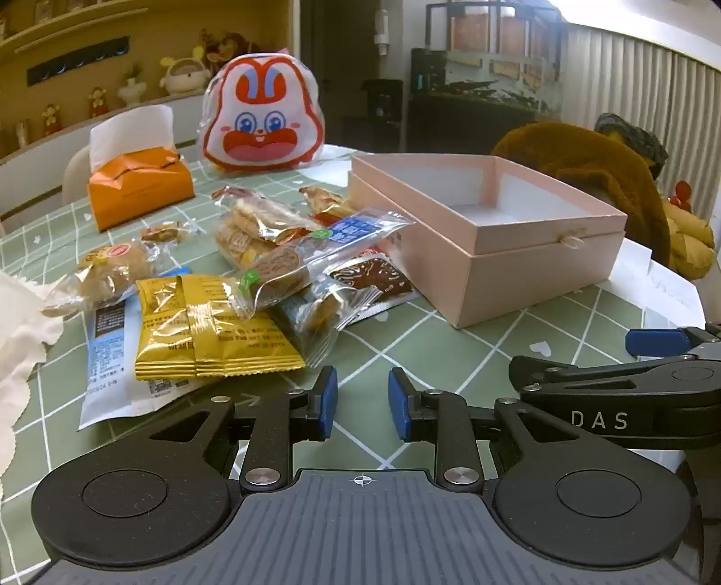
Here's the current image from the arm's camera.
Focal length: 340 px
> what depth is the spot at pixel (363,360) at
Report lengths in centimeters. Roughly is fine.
Its depth is about 19 cm.
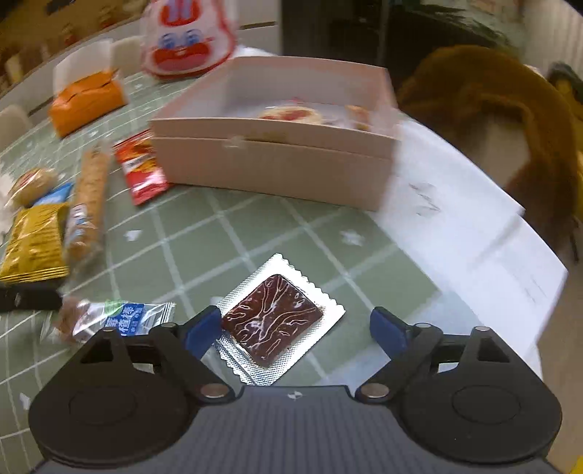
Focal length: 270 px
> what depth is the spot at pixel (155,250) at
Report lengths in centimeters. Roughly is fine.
Its depth is about 19 cm.
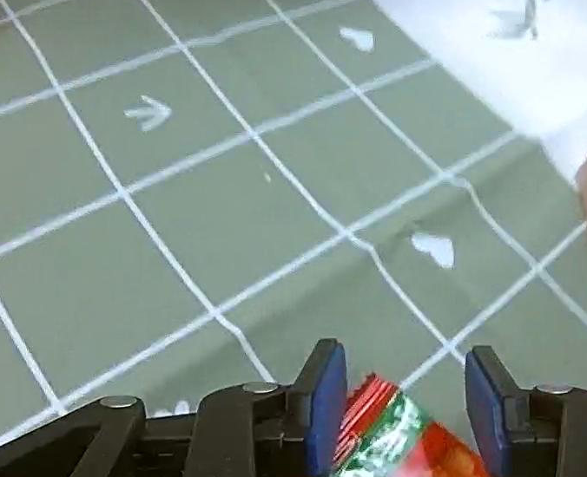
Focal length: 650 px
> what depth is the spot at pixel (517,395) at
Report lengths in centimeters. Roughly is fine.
Its depth is about 11 cm.
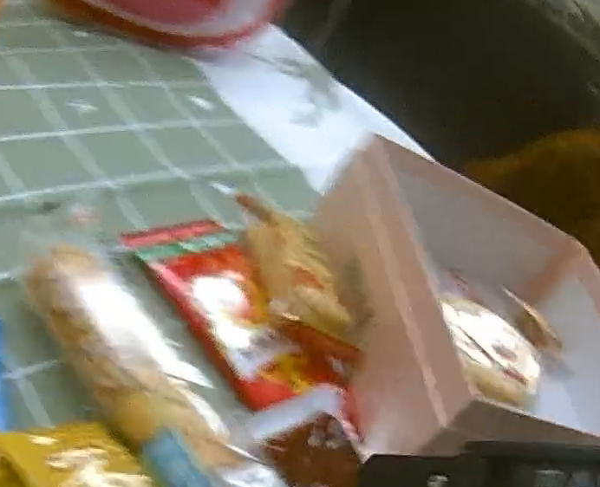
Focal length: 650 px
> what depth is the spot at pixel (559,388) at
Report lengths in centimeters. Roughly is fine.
Its depth is about 41 cm.
